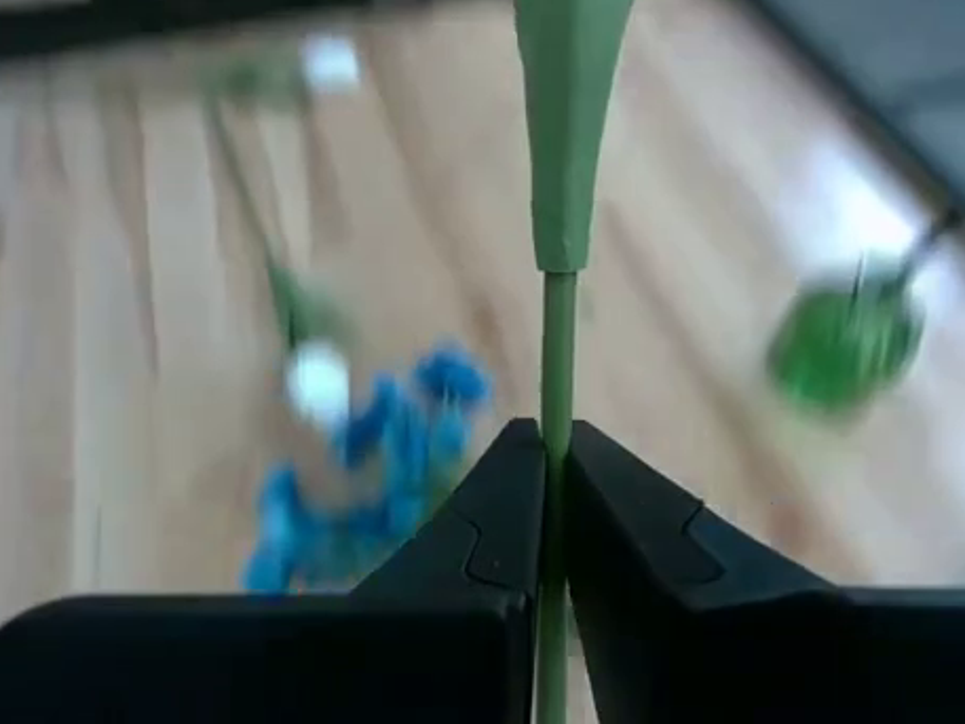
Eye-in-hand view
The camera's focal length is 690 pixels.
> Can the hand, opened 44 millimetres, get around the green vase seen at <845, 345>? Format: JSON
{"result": false}
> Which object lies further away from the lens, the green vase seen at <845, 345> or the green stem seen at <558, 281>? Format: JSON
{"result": "green vase"}
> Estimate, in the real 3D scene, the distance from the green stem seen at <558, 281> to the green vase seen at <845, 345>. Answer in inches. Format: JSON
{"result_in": 12.1}
